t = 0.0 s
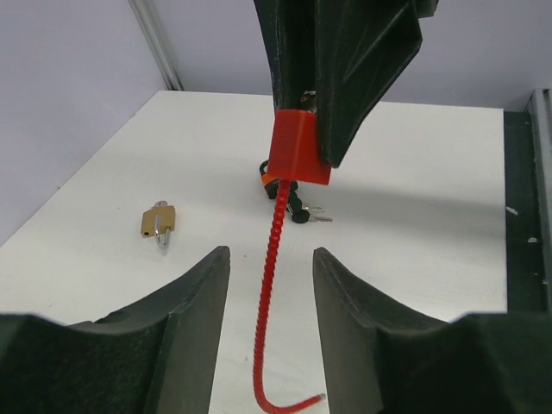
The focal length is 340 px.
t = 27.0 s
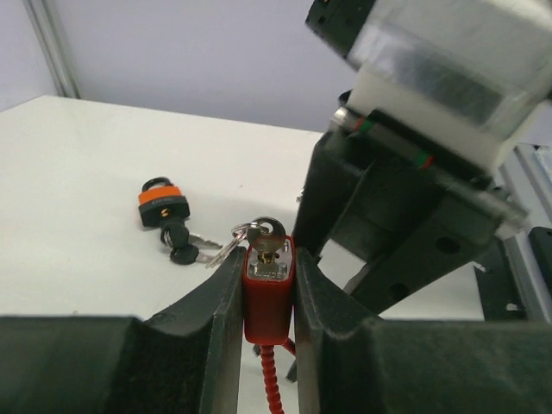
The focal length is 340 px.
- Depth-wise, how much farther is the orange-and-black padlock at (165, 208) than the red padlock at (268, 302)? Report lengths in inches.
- Approximately 7.9 inches.
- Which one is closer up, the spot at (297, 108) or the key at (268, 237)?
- Looks like the key at (268, 237).
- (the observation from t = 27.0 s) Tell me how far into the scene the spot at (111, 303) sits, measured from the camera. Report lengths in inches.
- The depth is 10.1 inches.
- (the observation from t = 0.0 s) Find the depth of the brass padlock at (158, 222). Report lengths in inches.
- 17.5 inches.
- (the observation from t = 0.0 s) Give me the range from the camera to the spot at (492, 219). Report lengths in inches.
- I'd estimate 16.0 inches.
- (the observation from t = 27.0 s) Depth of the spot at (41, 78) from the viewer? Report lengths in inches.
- I'd say 23.9 inches.
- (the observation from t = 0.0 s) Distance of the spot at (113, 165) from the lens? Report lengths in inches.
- It's roughly 24.5 inches from the lens.
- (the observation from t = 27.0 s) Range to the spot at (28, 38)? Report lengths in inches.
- Roughly 22.4 inches.
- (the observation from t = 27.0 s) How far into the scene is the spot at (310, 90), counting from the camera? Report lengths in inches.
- It's roughly 20.6 inches from the lens.
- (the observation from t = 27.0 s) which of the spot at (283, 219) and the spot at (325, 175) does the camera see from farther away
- The spot at (283, 219) lies farther out.
